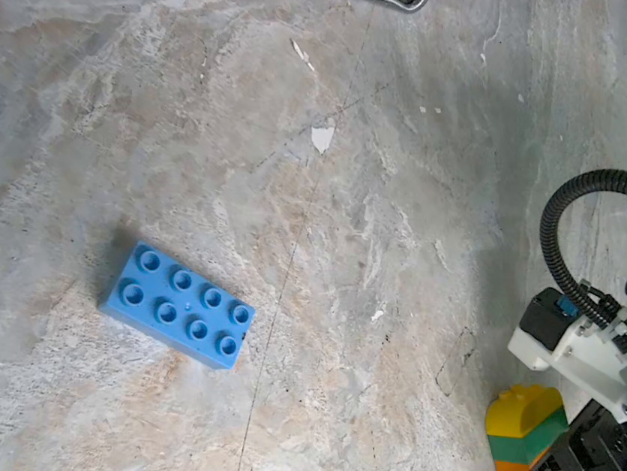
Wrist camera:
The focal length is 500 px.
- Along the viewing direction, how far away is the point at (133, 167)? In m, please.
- 0.264m
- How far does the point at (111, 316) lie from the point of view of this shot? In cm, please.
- 23.9cm
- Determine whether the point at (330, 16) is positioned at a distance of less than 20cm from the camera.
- no
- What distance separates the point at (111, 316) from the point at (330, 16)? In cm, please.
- 23.4cm
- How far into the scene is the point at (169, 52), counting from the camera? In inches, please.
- 11.4in
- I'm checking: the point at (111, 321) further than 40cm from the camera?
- no
